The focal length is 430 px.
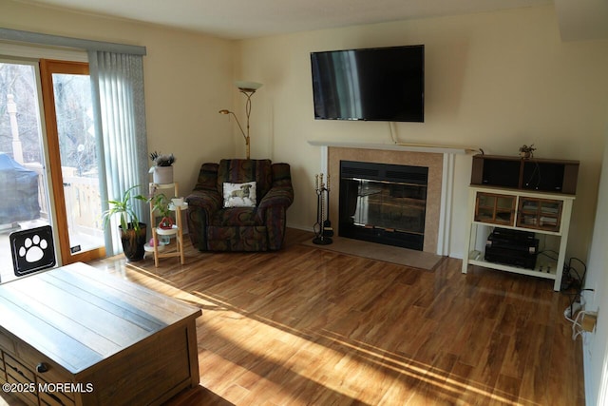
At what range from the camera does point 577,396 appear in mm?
2311

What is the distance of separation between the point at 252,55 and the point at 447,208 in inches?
121

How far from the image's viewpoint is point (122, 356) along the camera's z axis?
6.45 feet

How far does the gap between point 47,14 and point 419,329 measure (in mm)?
3984

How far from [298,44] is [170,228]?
2.57 metres

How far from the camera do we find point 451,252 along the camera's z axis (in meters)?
4.45

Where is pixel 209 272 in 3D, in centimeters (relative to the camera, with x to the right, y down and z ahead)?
(-89, 65, 404)

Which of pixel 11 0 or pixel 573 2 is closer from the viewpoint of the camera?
pixel 573 2

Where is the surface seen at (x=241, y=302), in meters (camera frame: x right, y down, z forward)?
(-0.49, 0.79, 3.40)

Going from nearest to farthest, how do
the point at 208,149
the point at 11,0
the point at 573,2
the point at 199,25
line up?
the point at 573,2, the point at 11,0, the point at 199,25, the point at 208,149

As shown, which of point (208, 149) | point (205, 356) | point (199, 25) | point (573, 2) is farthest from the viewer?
point (208, 149)

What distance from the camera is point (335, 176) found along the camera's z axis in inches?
198

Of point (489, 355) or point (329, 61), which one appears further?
point (329, 61)

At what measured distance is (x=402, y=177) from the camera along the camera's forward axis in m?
4.59

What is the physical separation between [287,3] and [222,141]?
96.8 inches

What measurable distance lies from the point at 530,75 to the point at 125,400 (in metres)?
3.94

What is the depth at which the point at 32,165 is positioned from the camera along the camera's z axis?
3.78 m

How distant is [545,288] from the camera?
3658 millimetres

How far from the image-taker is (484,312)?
324 cm

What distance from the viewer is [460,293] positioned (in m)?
3.57

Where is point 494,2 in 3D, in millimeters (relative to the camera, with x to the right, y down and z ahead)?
(1570, -1652, 3527)

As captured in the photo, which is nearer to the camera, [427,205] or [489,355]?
[489,355]

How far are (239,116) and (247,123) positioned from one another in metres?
0.18
